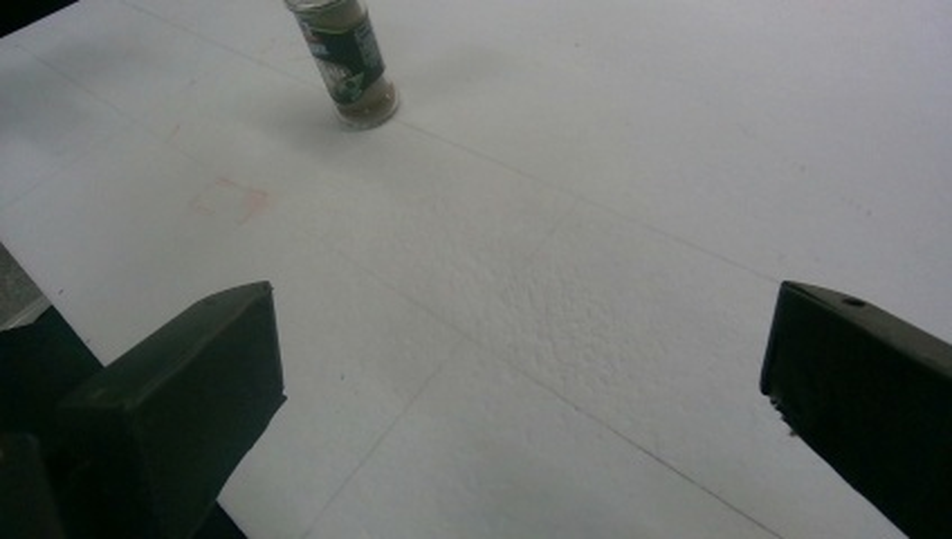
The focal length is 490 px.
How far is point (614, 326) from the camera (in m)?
0.203
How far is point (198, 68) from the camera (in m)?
0.372
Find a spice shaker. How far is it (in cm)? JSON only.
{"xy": [362, 106], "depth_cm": 28.7}
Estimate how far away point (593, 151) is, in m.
0.262
